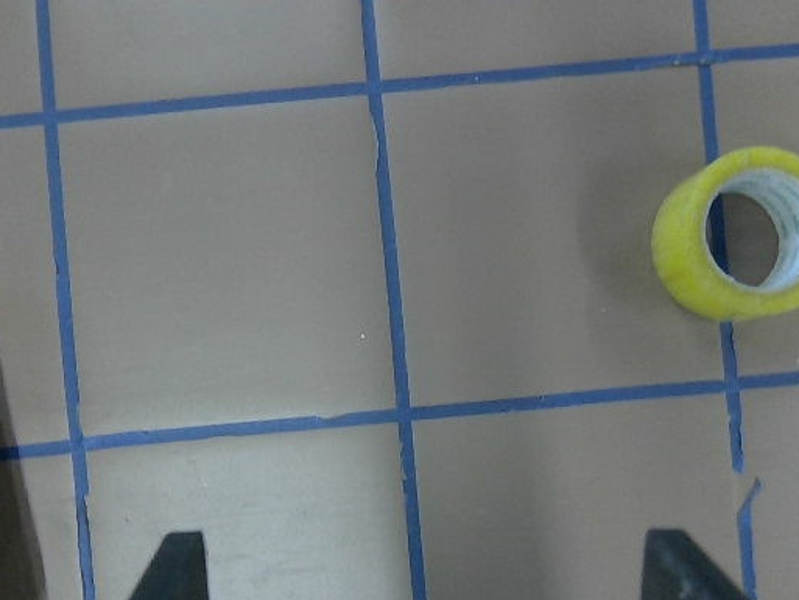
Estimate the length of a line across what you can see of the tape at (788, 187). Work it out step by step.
True size ≈ 10.9 cm
Edges: (722, 158), (773, 314)
Size in the image = √((773 - 722)² + (314 - 158)²) = 164 px
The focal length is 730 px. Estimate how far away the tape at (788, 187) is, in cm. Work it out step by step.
Depth = focal length · true size / size in the image = 730 · 10.9 / 164 = 48.5 cm
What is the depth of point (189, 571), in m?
0.13
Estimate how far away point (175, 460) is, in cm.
53.3
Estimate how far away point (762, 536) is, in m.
0.53
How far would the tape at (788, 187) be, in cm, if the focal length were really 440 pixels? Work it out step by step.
Depth = focal length · true size / size in the image = 440 · 10.9 / 164 = 29.2 cm
